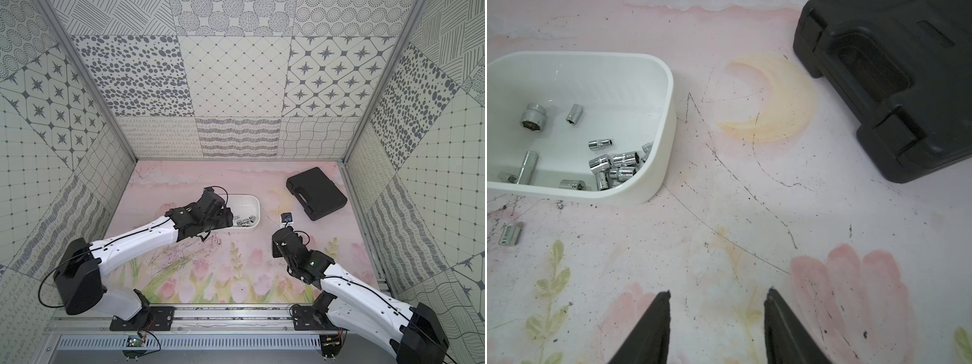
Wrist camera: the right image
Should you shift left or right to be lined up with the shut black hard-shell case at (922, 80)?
Right.
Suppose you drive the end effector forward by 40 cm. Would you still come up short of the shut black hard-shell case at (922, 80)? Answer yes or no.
No.
